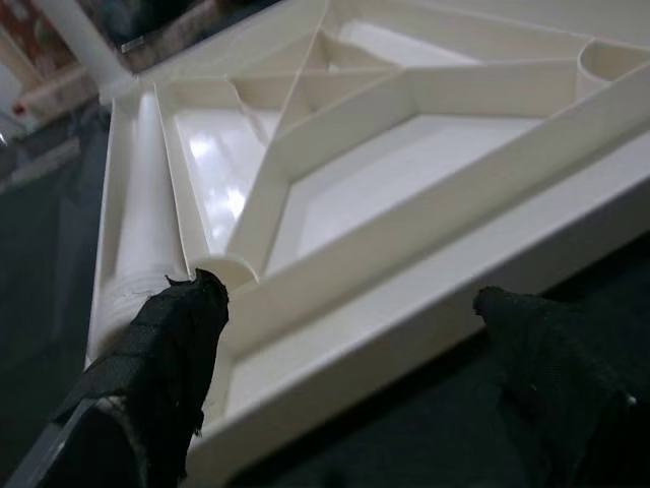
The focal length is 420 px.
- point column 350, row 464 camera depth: 13.4 centimeters.
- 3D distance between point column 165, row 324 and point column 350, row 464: 9.0 centimeters.
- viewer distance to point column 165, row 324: 7.4 centimeters.
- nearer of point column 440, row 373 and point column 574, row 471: Point column 574, row 471.
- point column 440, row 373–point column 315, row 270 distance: 5.6 centimeters.
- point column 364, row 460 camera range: 13.3 centimeters.
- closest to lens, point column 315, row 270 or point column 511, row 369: Point column 511, row 369.
